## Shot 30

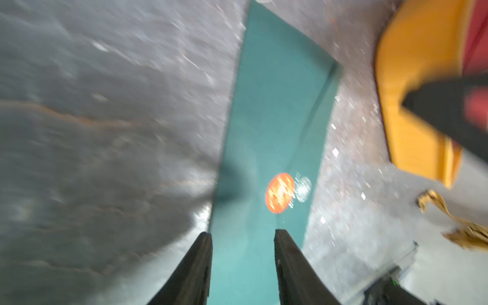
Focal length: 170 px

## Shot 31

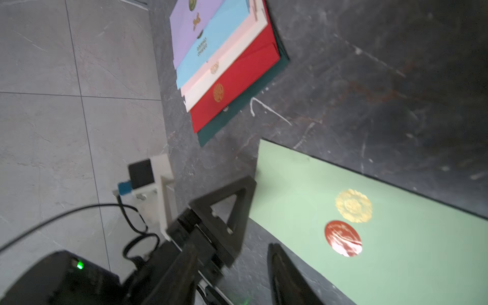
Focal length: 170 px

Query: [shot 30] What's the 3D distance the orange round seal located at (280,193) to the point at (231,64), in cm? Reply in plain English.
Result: Straight-line distance, the orange round seal located at (280,193) to the point at (231,64): 9.9 centimeters.
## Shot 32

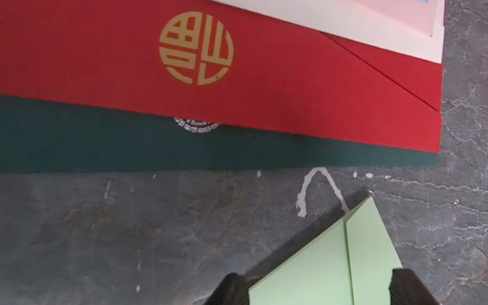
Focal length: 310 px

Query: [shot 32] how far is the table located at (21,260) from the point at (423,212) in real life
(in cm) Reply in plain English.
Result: In the real scene, the point at (423,212) and the table located at (21,260) are separated by 15.7 centimeters, point to point.
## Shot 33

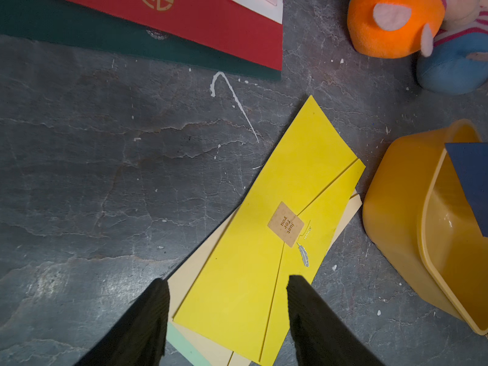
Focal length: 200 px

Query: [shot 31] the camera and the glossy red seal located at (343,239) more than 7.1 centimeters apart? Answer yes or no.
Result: yes
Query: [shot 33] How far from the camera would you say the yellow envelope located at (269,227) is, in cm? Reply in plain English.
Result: Looking through the camera, the yellow envelope located at (269,227) is about 19.6 centimeters away.
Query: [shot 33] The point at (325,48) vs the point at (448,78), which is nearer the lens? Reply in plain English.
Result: Between the point at (325,48) and the point at (448,78), the one closer to the camera is the point at (325,48).
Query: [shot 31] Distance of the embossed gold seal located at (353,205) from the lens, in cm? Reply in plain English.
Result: The range from the camera to the embossed gold seal located at (353,205) is 14.6 centimeters.
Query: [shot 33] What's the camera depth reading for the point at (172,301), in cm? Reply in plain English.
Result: The range from the camera to the point at (172,301) is 15.7 centimeters.
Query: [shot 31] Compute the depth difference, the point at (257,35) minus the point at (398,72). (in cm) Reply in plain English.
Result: From the camera, the point at (257,35) is more distant than the point at (398,72) by 7.9 centimeters.
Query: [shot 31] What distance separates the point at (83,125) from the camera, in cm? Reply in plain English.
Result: The distance from the camera to the point at (83,125) is 43.7 centimeters.
